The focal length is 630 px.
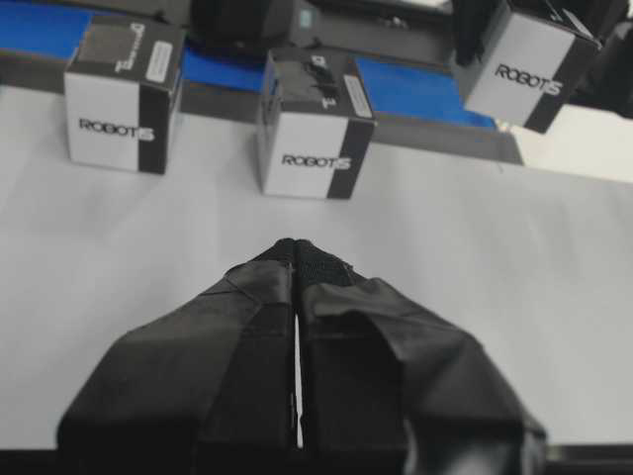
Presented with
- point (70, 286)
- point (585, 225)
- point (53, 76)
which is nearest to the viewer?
point (70, 286)

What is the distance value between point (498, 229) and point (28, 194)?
25.1cm

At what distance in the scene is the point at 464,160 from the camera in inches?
15.81

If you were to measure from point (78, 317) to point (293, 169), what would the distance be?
0.427 feet

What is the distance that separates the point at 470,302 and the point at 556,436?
7.4 cm

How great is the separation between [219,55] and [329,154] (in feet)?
1.51

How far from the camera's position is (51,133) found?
0.34 m

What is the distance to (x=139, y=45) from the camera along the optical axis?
1.031 ft

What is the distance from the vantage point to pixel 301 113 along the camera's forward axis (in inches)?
11.96

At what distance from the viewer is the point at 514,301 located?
0.32 metres

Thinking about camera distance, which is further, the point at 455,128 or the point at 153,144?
the point at 455,128

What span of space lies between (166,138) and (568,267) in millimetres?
226

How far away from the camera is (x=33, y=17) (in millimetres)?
721

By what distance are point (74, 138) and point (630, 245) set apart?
31.9cm

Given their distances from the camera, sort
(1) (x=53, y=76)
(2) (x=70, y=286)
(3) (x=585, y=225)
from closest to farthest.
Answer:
(2) (x=70, y=286) < (3) (x=585, y=225) < (1) (x=53, y=76)

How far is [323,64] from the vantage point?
341mm

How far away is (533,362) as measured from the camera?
29.1 centimetres

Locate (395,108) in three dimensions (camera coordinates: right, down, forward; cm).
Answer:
(11.1, -15.4, 77.4)

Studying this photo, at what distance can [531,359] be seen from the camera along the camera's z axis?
293mm

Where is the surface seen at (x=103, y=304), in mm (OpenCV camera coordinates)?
(-85, 30, 266)

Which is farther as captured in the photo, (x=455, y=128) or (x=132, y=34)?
(x=455, y=128)

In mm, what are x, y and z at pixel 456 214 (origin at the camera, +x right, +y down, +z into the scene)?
(87, -11, 360)

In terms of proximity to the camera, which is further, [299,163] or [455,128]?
[455,128]
